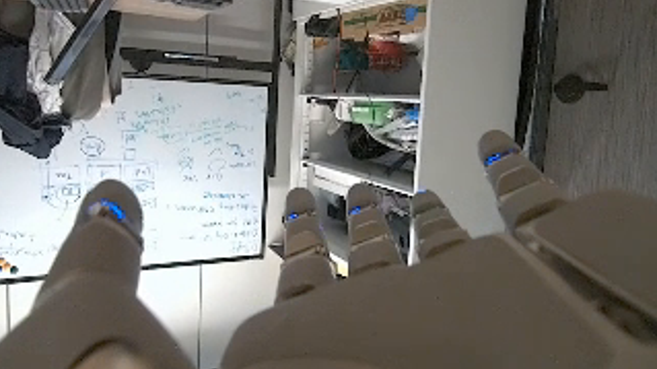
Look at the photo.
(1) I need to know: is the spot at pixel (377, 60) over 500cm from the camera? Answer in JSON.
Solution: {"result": false}
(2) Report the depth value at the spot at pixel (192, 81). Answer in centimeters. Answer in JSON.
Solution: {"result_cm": 194.1}
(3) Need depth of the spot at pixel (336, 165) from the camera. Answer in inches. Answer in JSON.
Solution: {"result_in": 87.3}
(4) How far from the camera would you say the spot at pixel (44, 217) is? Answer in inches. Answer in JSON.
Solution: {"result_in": 68.5}
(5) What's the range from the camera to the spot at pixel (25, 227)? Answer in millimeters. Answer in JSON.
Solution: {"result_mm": 1714}
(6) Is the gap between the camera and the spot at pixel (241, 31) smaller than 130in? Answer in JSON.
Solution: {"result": true}
